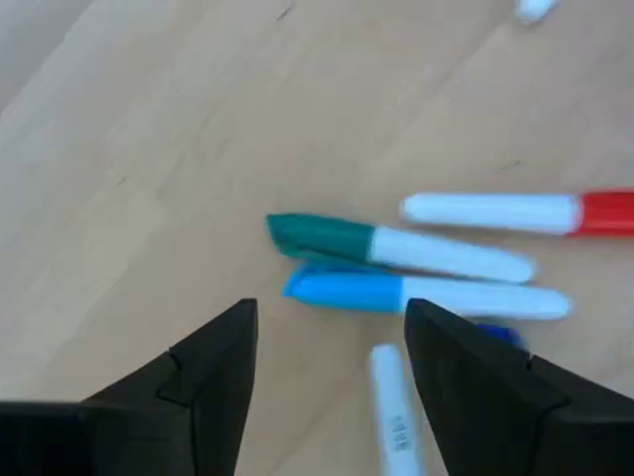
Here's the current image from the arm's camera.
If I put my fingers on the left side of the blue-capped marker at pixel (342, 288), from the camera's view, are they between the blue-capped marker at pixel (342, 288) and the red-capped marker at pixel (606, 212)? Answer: no
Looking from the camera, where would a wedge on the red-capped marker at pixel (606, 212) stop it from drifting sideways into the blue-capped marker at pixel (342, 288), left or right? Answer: left
